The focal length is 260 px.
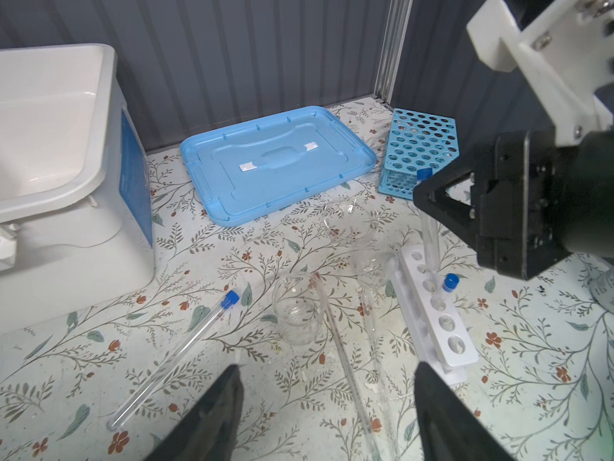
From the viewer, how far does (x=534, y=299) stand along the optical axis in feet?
1.104

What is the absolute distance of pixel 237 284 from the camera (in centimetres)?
35.9

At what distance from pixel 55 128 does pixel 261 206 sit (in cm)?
33.5

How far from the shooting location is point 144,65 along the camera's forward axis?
0.477m

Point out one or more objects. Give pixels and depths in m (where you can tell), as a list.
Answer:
- capped tube (451,282): 0.257 m
- thin glass rod (343,355)
- small white tube rack (465,356): 0.251 m
- floral table (557,379): 0.277 m
- loose test tube (175,359): 0.297 m

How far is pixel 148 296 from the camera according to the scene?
0.350 metres

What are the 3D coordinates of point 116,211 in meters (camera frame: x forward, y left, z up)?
(0.273, 0.188, 0.018)

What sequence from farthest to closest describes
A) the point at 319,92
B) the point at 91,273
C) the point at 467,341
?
1. the point at 319,92
2. the point at 91,273
3. the point at 467,341

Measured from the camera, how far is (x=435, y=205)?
19.1 centimetres

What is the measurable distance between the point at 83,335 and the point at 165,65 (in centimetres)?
42.7

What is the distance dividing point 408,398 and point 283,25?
63.9cm

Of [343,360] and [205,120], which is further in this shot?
[205,120]

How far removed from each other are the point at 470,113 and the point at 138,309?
2.299ft

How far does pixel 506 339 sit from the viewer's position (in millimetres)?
306

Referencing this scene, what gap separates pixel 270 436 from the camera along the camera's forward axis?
25.7 centimetres

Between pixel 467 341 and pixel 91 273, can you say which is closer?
pixel 467 341

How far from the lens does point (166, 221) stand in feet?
1.398

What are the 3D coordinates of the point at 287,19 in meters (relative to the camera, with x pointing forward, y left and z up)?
(0.530, 0.038, 0.400)
